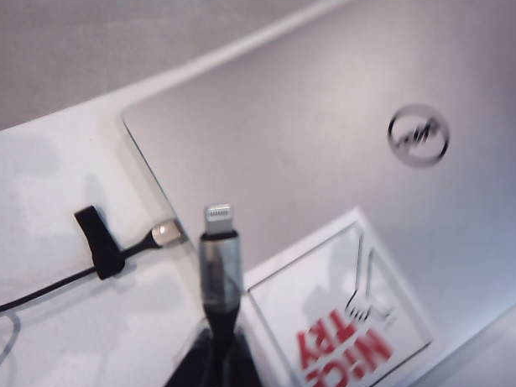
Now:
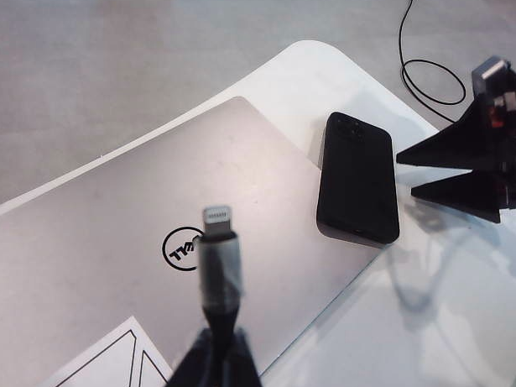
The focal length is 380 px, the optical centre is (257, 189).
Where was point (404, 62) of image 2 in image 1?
out of view
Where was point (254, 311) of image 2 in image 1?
[504, 227]
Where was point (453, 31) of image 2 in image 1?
out of view
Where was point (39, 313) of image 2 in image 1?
[254, 190]
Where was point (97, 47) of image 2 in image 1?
out of view
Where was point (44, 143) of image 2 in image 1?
[169, 32]
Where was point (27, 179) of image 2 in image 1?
[154, 68]
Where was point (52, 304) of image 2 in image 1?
[267, 182]
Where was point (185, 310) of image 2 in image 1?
[417, 212]
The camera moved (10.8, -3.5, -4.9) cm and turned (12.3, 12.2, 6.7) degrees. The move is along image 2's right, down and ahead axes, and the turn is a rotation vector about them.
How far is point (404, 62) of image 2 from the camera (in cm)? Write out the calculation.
Match in image 1: out of view, so can't triangulate
Depth ≈ 174.2 cm
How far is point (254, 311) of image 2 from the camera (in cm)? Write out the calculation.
Match in image 1: (504, 227)
Lens distortion: small
With the camera's turn undone = (504, 227) rotated by (-12.3, -12.2, -6.7) degrees = (415, 281)
Disparity in x = 415 - 254 = 161 px
Pixels from centre = 415 - 257 = 158 px
Depth = (focal length * move right - pixels from centre * move ahead) / disparity = (380 * 10.8 - 158 * (-4.9)) / 161 = (4104 - (-774.2)) / 161 = 4878.2 / 161 = 30.3 cm
